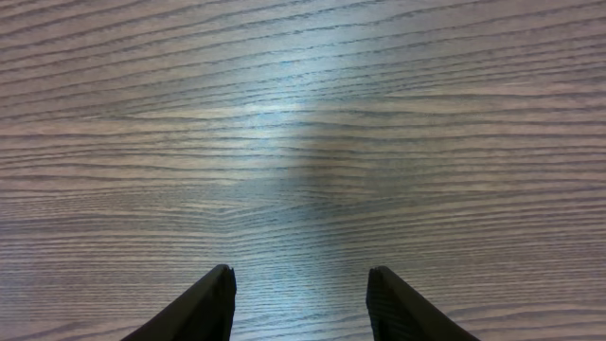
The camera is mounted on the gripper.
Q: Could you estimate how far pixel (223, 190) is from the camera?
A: ~22.4 centimetres
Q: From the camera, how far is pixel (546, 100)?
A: ~20.2 centimetres
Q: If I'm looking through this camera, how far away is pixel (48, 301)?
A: ~24.9 centimetres
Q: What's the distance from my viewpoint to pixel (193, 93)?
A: ~21.1 centimetres
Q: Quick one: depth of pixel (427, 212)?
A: ~22.1 centimetres
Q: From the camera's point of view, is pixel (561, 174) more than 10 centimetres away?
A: yep
